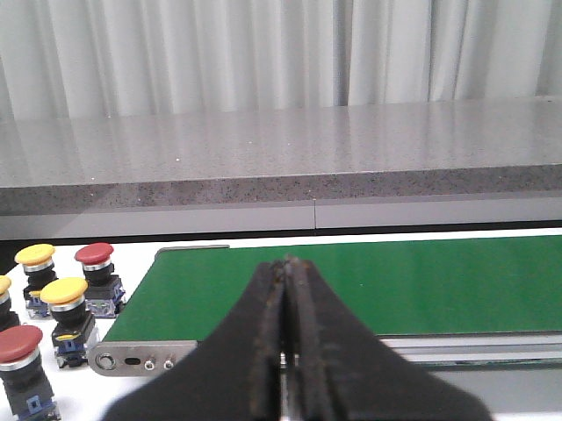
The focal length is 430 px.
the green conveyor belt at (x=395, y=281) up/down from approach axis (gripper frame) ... Down: 13cm
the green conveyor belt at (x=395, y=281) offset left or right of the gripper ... Right: 10cm
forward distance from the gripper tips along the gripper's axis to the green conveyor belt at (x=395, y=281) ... 23cm
